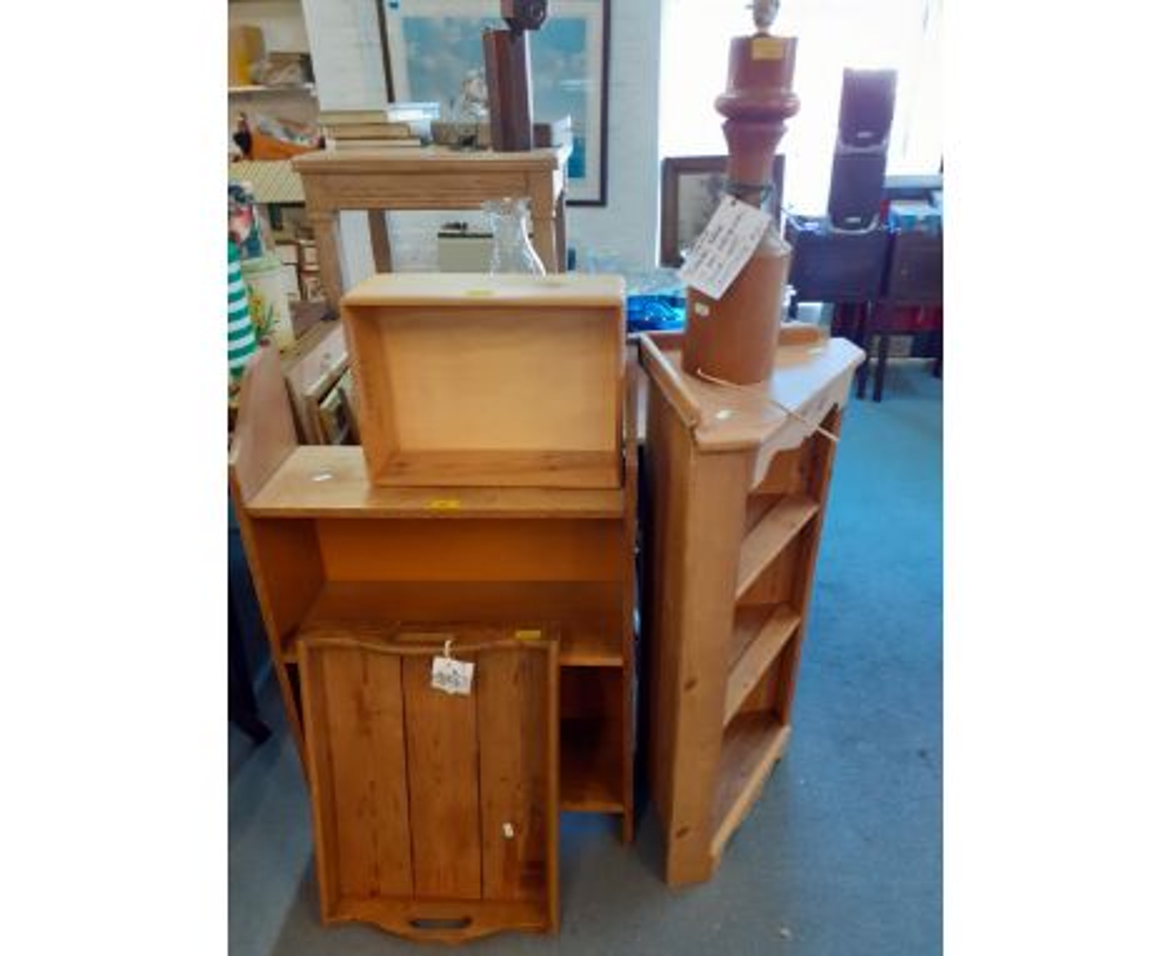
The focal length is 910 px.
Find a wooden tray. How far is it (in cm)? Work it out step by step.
Pixel: (434, 779)
Edges: (404, 626), (464, 939)
Size in pixels = sqrt((464 - 404)**2 + (939 - 626)**2) = 319 px
Actual size ~ 54.7 cm
Distance from the camera = focal length * actual size / size in pixels = 910 * 54.7 / 319 = 156.0 cm
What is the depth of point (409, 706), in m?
1.529
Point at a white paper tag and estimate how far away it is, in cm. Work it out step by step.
Pixel: (724, 246)
Edges: (696, 286), (751, 206)
Size in pixels = sqrt((751 - 696)**2 + (286 - 206)**2) = 97 px
Actual size ~ 13.0 cm
Distance from the camera = focal length * actual size / size in pixels = 910 * 13.0 / 97 = 122.0 cm
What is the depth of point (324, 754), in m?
1.544
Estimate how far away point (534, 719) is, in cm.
153.3
